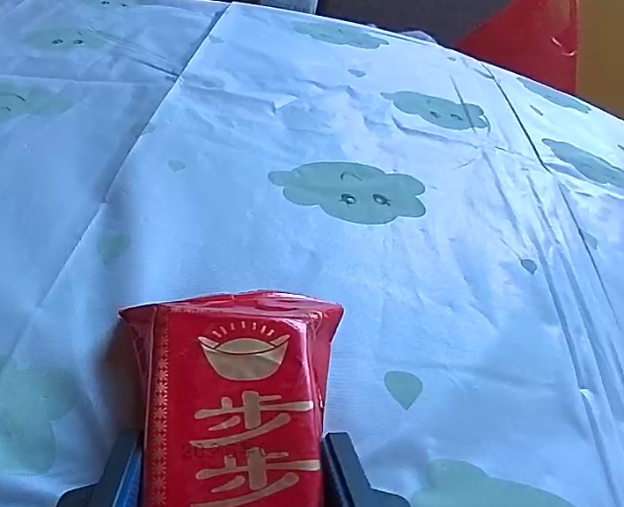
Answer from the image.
which nearer the red snack packet seen at (245, 393) or the tablecloth seen at (422, 111) ... The red snack packet.
pixel (614, 386) or the red plastic bag seen at (536, 23) nearer camera ... Pixel (614, 386).
foreground pick, pixel (282, 255) vs pixel (485, 224) ... Pixel (282, 255).
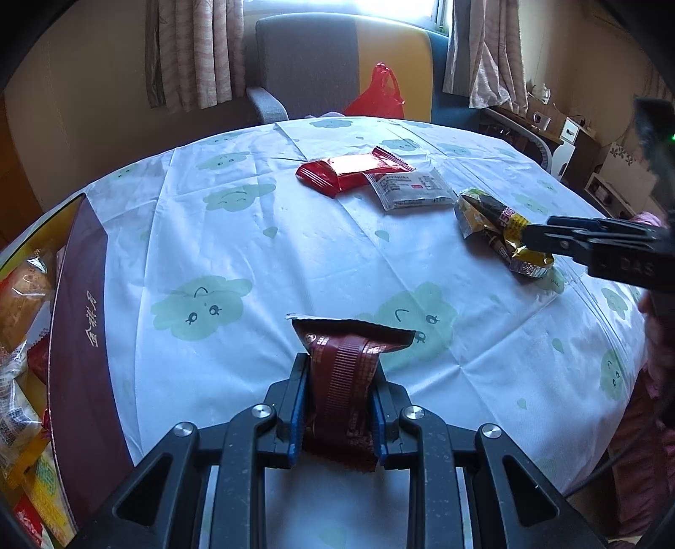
which nearer pixel (116, 319) or the dark red snack packet seen at (344, 376) ... The dark red snack packet seen at (344, 376).
pixel (188, 332) or the round table seen at (295, 254) nearer camera ... Pixel (188, 332).
foreground pick, pixel (228, 451) vs pixel (285, 277) ... Pixel (228, 451).
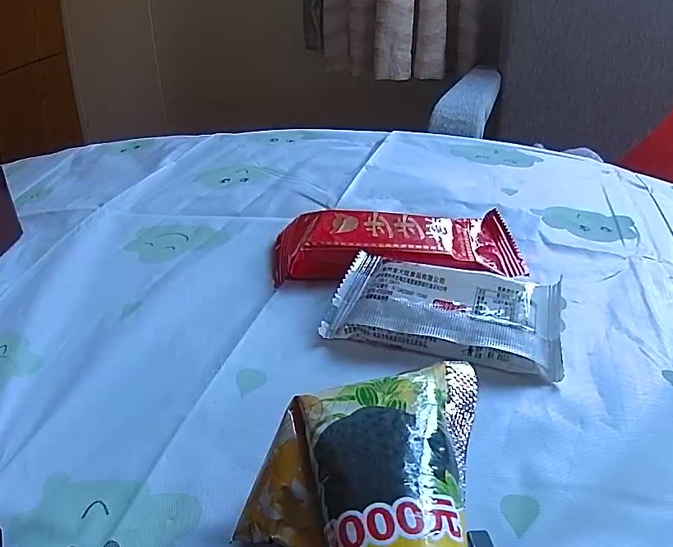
which nearer the red snack packet seen at (397, 238) or the silver-white packet seen at (445, 312) ... The silver-white packet.
pixel (220, 401) or pixel (71, 220) nearer camera ... Pixel (220, 401).
foreground pick, pixel (541, 495) vs pixel (205, 316) ... Pixel (541, 495).
